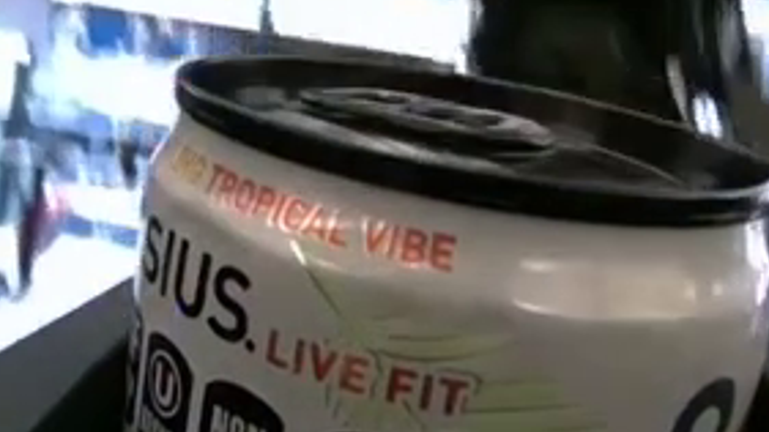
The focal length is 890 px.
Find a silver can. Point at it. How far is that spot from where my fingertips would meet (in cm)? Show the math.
Where the fingertips would meet: at (391, 315), depth: about 11.0 cm
Silver can: at (455, 280), depth: about 6.2 cm
Ahead = object depth - fingertip depth = 6.2 - 11.0 = -4.8 cm
Right of the fingertips: about 0.0 cm
Down from the fingertips: about -1.1 cm
Distance = sqrt(ahead^2 + right^2 + down^2) = sqrt((-4.8)^2 + 0.0^2 + (-1.1)^2) = 4.9 cm
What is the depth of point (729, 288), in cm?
6.6
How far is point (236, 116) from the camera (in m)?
0.07
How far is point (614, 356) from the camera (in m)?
0.06
